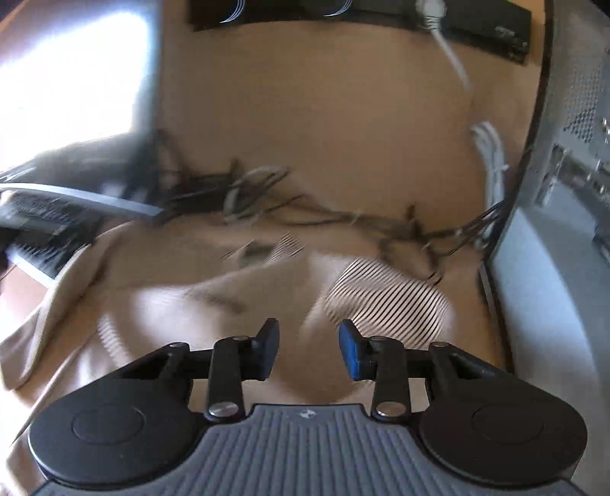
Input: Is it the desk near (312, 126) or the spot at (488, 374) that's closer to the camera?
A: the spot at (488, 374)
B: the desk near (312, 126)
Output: A
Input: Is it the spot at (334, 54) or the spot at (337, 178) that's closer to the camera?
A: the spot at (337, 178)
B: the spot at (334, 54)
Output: B
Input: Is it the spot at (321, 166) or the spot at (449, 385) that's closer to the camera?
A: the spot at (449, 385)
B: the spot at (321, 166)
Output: A
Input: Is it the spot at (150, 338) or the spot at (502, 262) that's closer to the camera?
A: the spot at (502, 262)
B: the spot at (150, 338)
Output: B
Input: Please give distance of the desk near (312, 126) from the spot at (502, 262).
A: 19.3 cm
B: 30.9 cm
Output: B
